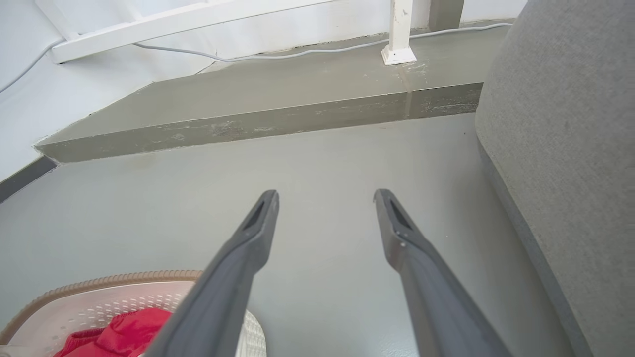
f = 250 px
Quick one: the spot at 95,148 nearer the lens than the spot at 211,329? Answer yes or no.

No

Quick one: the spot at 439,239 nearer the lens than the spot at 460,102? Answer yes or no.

Yes

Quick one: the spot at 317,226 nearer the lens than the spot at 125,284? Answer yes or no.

No

